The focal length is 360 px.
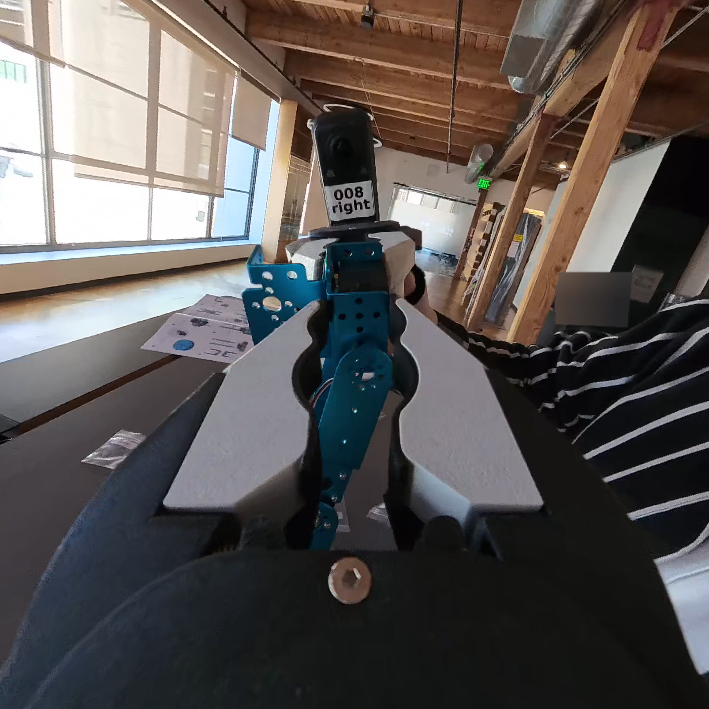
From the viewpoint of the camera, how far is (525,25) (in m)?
2.275

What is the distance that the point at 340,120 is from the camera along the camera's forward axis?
24.8 centimetres

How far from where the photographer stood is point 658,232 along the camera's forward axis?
164.89 inches

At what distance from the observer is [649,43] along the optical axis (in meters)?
1.951

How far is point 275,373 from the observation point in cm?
9.5

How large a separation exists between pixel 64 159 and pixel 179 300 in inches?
63.23

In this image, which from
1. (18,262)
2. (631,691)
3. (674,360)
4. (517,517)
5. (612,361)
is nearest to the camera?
(631,691)

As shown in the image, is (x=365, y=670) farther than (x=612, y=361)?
No

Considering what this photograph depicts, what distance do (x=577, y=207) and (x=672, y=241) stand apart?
3.046 m

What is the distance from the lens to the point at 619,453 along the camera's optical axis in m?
0.310

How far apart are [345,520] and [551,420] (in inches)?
10.48

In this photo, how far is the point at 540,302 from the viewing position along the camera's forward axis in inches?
102.37

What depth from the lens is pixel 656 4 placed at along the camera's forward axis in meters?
1.885

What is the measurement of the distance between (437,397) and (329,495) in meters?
0.121

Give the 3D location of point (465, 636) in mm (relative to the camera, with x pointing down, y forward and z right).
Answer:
(35, 47, 14)

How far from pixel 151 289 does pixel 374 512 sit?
4.348m

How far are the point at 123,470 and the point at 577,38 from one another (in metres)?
4.296

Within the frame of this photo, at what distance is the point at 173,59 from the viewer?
3914 mm

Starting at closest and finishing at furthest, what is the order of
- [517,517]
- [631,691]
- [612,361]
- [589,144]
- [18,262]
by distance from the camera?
[631,691]
[517,517]
[612,361]
[589,144]
[18,262]

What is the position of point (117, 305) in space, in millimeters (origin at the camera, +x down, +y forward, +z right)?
(-479, 3419, -2258)

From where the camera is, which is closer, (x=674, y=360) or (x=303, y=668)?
(x=303, y=668)

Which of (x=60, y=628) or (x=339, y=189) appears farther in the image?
(x=339, y=189)

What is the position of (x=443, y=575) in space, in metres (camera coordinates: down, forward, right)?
(0.031, 0.053, 0.013)
